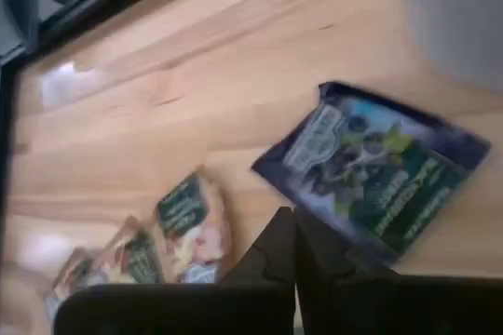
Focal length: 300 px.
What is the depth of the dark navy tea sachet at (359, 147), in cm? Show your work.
Physical size ≈ 6.3 cm
Edge pixels: (313, 109), (437, 212)
Size in pixels = √((437 - 313)² + (212 - 109)²) = 161 px
Distance from the camera = focal length · physical size / size in pixels = 300 · 6.3 / 161 = 11.7 cm
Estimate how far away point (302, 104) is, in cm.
15.3
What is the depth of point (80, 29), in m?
0.287
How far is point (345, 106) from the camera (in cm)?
12.4
